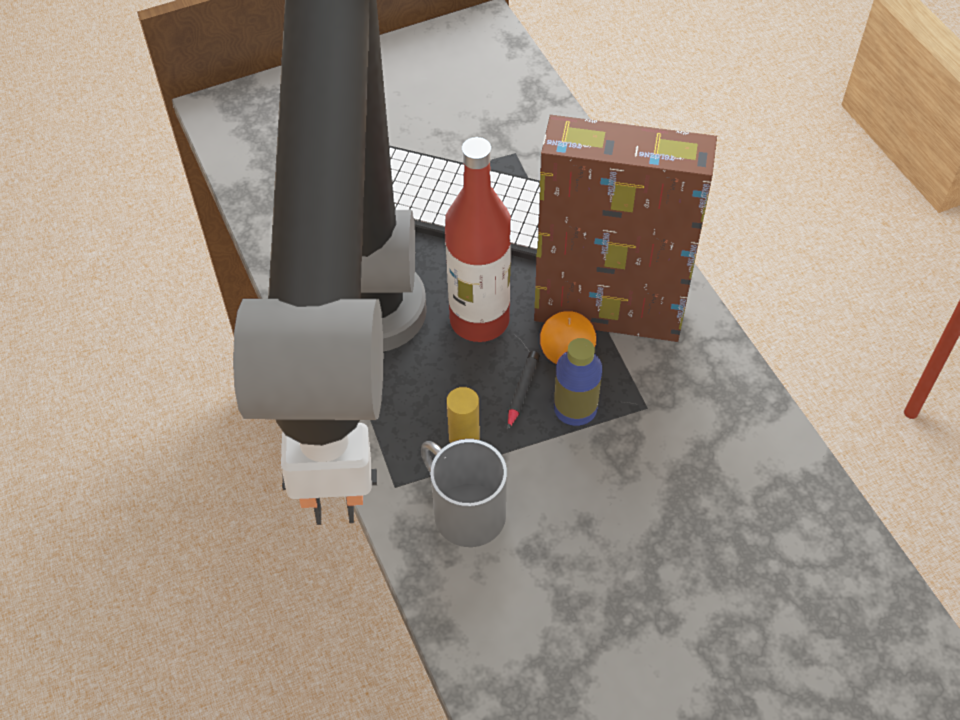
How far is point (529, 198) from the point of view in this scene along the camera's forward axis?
1.649 meters

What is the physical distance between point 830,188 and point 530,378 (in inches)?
58.44

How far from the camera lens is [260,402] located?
97.3 centimetres

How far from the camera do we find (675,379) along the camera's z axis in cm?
150.0

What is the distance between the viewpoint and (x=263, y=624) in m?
2.151

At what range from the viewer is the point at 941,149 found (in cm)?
258.9

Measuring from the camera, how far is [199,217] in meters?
1.998

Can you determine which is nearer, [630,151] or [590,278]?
[630,151]

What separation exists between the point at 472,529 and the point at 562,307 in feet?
1.071

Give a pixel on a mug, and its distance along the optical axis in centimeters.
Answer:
(467, 483), 141.4 centimeters

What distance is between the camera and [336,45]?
3.483 ft

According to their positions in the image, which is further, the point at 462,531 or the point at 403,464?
the point at 403,464

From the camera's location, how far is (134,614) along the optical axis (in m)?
2.164

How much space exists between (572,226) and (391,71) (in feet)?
1.844

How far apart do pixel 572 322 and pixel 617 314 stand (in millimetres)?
69

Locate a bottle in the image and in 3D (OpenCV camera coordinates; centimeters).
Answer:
(577, 383), at (11.1, 2.7, 139.3)

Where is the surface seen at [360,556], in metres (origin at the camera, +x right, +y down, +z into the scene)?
(-0.216, 0.356, 2.224)

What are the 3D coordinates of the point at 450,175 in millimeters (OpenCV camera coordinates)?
(-40, -252, 1675)

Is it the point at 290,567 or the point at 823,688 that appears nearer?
the point at 823,688
